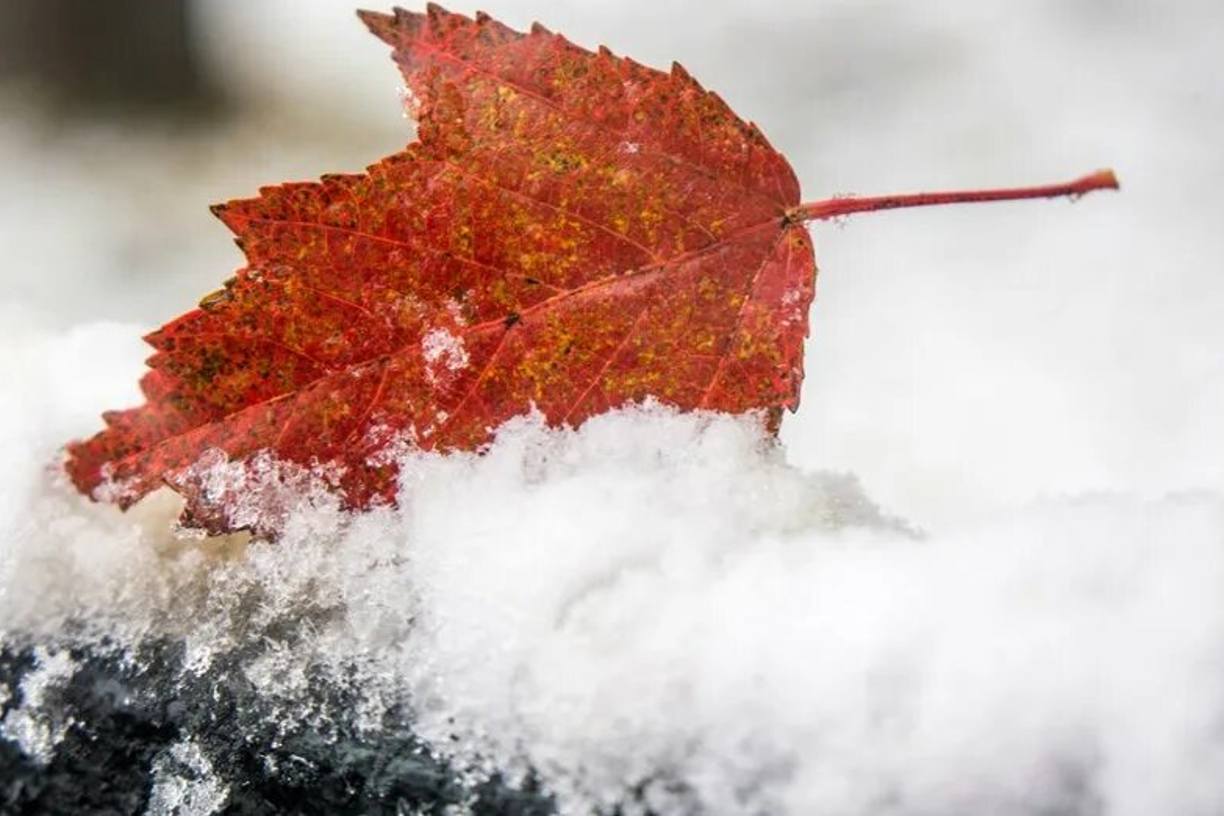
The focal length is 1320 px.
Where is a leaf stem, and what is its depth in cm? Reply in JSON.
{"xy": [951, 196], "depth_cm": 9.8}
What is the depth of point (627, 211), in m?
0.099
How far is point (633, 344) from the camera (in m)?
0.097
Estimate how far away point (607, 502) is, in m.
0.090
